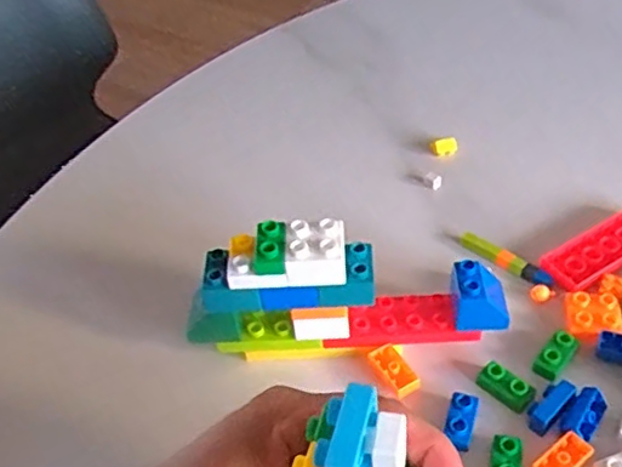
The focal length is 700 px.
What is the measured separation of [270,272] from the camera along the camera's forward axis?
37.5 cm

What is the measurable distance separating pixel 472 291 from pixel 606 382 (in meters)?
0.10

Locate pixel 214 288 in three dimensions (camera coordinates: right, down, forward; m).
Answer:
(-0.053, 0.031, 0.386)

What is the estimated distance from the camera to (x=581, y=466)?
34.9cm

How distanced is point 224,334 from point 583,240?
247 millimetres

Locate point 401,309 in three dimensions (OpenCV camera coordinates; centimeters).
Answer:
(5.6, 4.8, 42.3)

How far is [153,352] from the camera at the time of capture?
440 mm

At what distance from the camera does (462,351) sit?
0.42m

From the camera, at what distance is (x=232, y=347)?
0.42 metres

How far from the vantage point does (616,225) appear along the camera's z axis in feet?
1.55

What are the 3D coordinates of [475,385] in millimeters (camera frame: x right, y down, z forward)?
(97, 90, 400)

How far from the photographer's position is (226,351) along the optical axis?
16.64 inches

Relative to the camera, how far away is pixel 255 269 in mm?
377

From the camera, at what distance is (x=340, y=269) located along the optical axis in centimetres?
37.4

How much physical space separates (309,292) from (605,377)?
0.18 metres

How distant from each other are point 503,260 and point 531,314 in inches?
1.81
